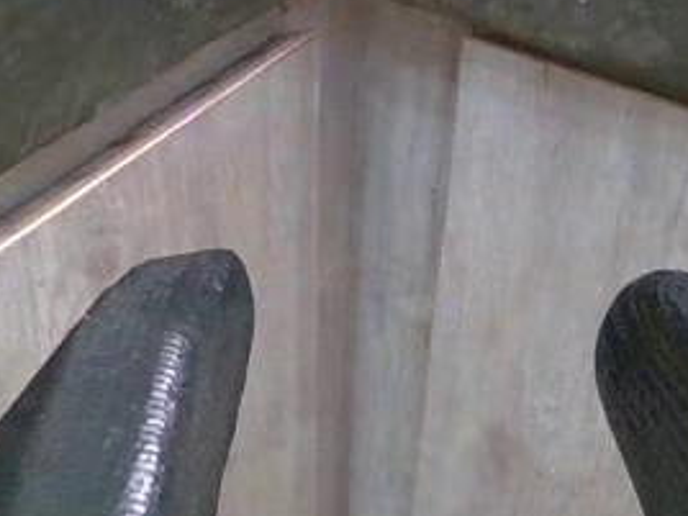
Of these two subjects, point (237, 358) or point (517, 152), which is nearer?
point (237, 358)

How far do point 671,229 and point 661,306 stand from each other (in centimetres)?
23.4

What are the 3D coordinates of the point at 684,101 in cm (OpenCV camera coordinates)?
(9.1, -4.2, 27.7)

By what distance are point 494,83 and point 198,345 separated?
252 millimetres

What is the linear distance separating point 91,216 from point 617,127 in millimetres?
152

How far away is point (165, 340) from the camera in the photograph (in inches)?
3.12

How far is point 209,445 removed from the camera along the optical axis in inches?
3.13

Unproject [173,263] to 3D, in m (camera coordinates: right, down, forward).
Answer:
(-0.016, 0.000, 0.096)

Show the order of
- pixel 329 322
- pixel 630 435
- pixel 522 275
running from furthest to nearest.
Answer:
1. pixel 329 322
2. pixel 522 275
3. pixel 630 435

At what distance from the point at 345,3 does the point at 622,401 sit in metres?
0.236

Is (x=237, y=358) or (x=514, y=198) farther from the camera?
(x=514, y=198)

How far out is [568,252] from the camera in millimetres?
346

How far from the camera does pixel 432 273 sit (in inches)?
15.35

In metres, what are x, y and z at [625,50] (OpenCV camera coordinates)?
(0.074, -0.055, 0.271)

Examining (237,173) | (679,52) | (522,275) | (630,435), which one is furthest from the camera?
(522,275)

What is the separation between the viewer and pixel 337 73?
33.2 cm

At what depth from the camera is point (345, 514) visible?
518mm

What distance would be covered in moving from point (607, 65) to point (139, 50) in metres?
0.123

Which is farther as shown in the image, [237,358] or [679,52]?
[679,52]

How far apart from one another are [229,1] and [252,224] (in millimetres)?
82

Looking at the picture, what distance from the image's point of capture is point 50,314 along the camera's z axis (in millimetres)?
267

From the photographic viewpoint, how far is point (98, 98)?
0.251 m

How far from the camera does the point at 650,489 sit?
0.091 meters
